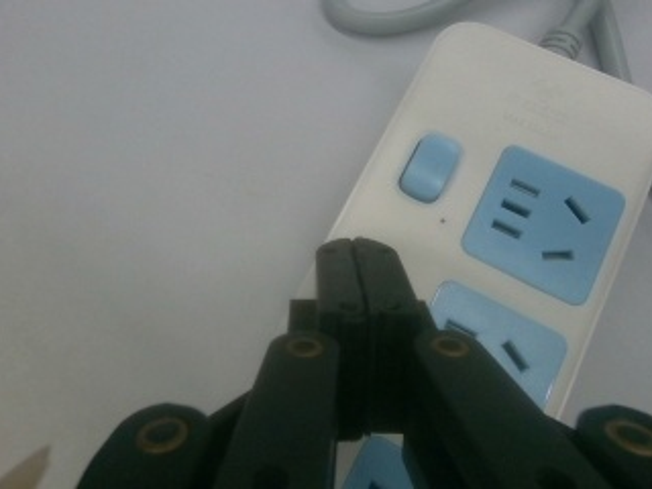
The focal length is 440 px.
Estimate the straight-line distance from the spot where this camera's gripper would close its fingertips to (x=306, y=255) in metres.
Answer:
0.037

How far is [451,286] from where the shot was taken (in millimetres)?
114

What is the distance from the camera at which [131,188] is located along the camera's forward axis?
0.500 feet

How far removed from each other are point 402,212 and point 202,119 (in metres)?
0.084

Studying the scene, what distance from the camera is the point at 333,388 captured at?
2.41 inches

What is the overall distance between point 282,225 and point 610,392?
11.5cm

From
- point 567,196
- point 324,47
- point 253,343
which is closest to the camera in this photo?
point 567,196

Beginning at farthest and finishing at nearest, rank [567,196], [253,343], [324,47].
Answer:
[324,47]
[253,343]
[567,196]

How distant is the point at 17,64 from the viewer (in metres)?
0.164

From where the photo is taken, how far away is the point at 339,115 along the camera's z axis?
0.520 feet

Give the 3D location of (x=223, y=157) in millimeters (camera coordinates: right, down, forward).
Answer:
(-36, -30, 155)

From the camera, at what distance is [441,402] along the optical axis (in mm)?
61

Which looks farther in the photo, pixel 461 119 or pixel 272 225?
pixel 272 225

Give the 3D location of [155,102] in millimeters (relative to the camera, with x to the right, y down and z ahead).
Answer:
(-62, -52, 160)

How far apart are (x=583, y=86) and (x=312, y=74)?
87mm

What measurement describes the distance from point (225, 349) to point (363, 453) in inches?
2.23

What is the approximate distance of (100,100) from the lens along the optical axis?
0.160 meters

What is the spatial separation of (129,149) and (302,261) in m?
0.074

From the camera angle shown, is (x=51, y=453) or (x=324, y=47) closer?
(x=51, y=453)

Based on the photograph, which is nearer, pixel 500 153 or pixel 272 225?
pixel 500 153

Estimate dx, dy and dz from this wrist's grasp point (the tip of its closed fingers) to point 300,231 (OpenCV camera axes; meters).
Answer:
(-0.014, -0.011, 0.036)

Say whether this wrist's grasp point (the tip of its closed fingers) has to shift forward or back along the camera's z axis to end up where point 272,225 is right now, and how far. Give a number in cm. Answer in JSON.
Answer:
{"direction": "forward", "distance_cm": 3.7}

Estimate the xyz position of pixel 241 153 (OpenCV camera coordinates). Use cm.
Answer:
(-3.0, -3.2, 15.5)

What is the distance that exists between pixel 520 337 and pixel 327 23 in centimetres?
13.0

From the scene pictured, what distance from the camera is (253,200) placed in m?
0.151

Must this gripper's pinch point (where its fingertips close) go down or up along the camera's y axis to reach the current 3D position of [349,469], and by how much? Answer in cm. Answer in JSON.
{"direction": "down", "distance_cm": 4.6}

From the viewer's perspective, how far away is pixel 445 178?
120 millimetres
